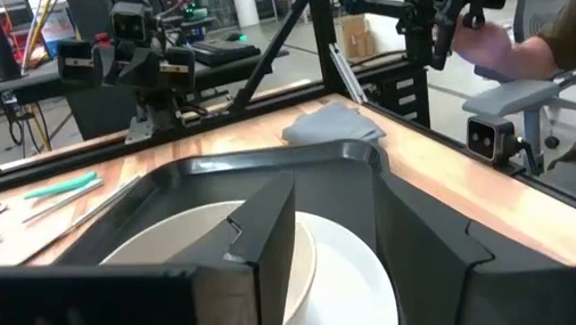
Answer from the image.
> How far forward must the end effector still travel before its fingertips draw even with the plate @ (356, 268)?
0.125 m.
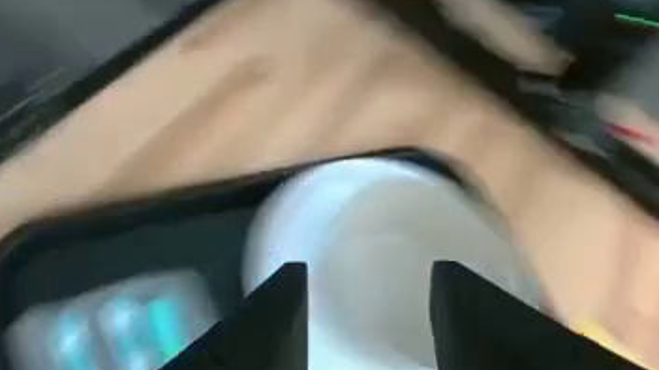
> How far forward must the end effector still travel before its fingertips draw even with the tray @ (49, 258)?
0.299 m.
